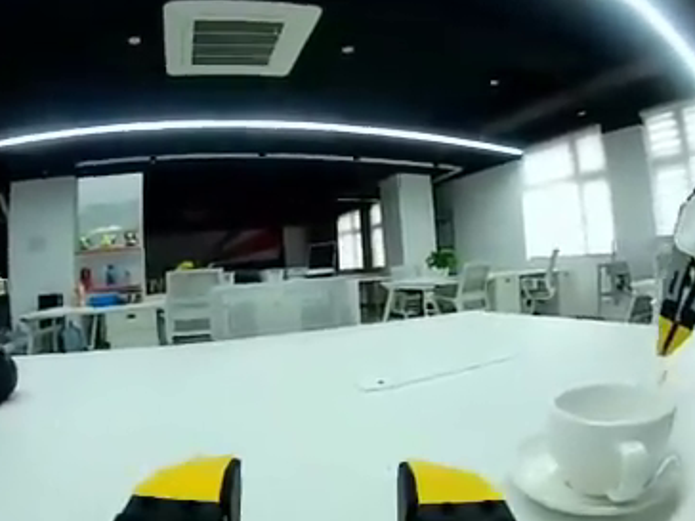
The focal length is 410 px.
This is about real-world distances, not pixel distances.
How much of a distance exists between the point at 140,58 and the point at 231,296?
2.321 m

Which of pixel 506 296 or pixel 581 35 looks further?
pixel 506 296

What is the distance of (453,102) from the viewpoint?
391.1 cm

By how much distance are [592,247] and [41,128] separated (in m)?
6.588

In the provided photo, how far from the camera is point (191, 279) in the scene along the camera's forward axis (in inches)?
116.36

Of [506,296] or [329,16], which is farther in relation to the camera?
[506,296]

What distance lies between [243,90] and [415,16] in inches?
65.17

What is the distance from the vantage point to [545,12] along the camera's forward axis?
87.69 inches

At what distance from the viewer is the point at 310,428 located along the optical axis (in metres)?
0.435

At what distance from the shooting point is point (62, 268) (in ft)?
14.145

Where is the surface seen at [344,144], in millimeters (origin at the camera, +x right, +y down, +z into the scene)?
(-20, -1537, 5187)

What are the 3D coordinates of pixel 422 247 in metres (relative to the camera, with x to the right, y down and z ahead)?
(1.166, -0.208, 6.160)

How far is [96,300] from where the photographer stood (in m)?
3.159

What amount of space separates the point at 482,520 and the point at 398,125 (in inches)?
187.74

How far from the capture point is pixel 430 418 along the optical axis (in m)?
0.438

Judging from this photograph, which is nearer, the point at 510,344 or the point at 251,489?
the point at 251,489

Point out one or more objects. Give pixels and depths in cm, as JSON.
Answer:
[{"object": "long white table", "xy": [317, 420], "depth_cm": 45.8}, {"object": "white cup", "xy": [613, 436], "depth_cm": 19.1}]

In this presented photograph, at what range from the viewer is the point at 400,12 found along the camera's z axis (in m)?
2.342
